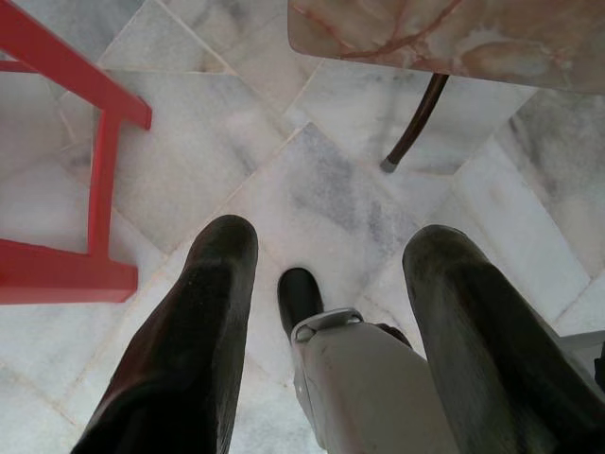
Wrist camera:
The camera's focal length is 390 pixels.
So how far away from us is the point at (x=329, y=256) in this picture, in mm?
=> approx. 663mm
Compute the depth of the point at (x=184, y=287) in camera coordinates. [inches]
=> approx. 2.7in
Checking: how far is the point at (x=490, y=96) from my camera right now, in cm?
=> approx. 70.5cm
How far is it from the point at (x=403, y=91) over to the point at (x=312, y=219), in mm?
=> approx. 286mm
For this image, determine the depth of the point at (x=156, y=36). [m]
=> approx. 0.666m
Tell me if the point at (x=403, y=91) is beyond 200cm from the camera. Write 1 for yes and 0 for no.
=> 0
